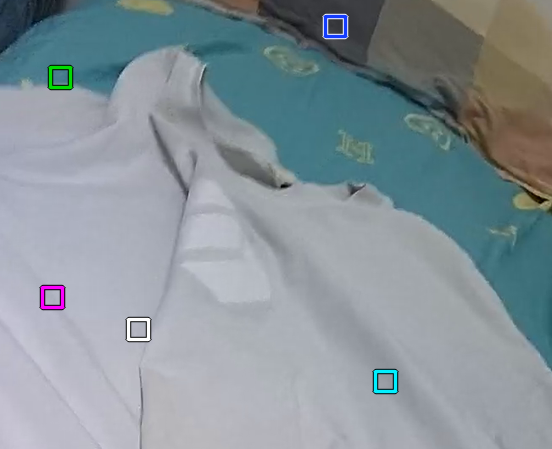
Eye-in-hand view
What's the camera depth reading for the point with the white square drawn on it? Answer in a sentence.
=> The distance between the camera and the point with the white square drawn on it comes out to 31.0 cm.
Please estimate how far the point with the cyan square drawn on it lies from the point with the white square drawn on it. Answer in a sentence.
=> The Euclidean distance from the point with the cyan square drawn on it to the point with the white square drawn on it measures 13.6 cm.
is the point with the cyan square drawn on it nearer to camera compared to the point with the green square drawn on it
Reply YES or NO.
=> YES
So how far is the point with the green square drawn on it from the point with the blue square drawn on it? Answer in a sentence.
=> The straight-line distance between the point with the green square drawn on it and the point with the blue square drawn on it is 49.5 cm.
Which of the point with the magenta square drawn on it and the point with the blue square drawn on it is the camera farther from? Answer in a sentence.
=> In this photo, of the point with the magenta square drawn on it and the point with the blue square drawn on it, the more distant one is the point with the blue square drawn on it.
